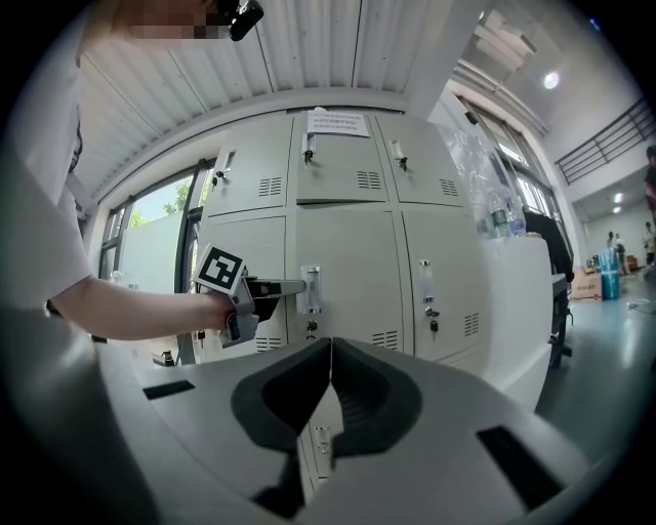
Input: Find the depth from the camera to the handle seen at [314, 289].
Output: about 14.3 inches
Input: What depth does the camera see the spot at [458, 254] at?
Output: about 15.2 inches
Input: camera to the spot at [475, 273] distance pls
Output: about 14.9 inches
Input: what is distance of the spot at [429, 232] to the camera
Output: about 15.5 inches
